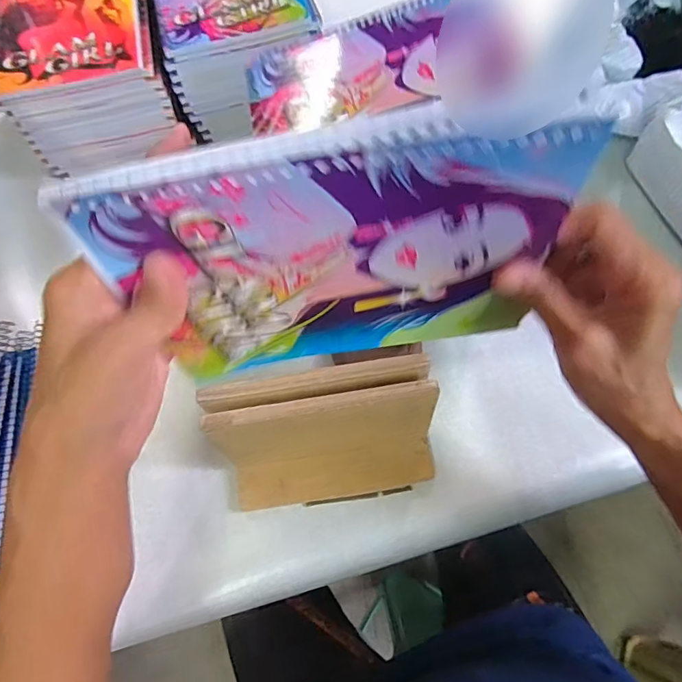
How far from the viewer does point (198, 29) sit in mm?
485

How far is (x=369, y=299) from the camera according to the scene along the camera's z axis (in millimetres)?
254

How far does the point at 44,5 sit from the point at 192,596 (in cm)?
60.0

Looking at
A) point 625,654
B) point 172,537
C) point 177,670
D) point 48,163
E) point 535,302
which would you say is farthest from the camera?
point 177,670

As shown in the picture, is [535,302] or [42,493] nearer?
[42,493]

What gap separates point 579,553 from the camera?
1.157 m

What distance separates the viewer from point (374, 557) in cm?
38.2

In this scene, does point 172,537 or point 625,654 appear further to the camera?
point 625,654

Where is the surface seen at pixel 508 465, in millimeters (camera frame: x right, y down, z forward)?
(138, 103, 398)

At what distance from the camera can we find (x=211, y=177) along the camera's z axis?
0.557ft

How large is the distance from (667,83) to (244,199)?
526 mm

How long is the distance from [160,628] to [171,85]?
0.501 metres

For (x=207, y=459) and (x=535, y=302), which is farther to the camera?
(x=207, y=459)

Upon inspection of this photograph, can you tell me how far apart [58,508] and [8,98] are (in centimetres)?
45.5

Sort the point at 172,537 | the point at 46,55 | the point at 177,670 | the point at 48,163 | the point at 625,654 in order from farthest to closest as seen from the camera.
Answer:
the point at 177,670 → the point at 625,654 → the point at 48,163 → the point at 46,55 → the point at 172,537

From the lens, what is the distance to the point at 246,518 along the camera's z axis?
15.23 inches

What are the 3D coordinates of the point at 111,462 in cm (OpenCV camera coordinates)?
(-10.6, 5.6, 22.2)

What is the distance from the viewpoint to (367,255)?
22.2 cm

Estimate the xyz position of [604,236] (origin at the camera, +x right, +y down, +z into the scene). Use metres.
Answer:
(0.119, -0.047, 0.221)

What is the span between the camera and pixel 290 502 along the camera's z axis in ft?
1.273

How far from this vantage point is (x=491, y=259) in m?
0.234

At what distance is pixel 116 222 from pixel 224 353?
103mm

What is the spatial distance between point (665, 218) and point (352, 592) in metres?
0.964
